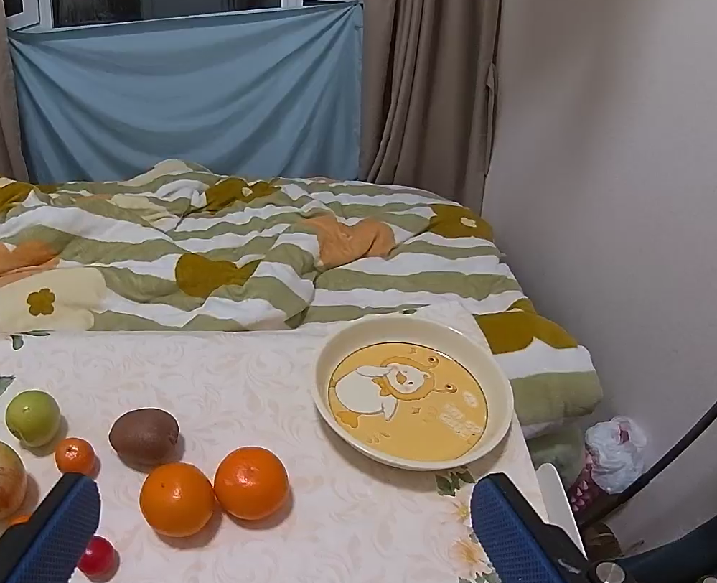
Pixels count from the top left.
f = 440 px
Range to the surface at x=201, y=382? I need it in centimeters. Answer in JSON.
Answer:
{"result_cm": 42.0}
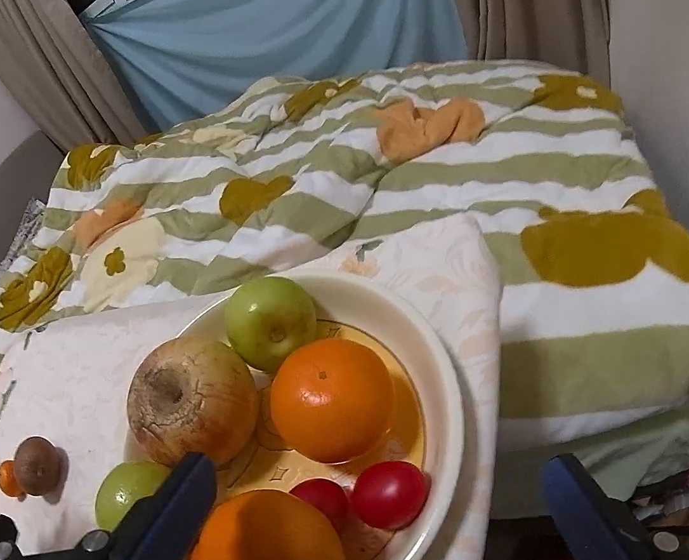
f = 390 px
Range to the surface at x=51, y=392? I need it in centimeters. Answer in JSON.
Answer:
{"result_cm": 32.0}
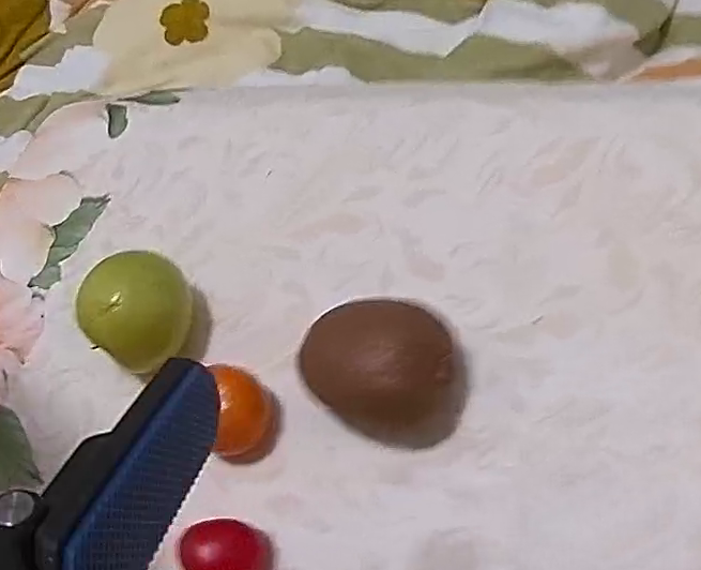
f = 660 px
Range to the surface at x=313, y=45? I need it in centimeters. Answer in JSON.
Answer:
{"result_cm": 67.9}
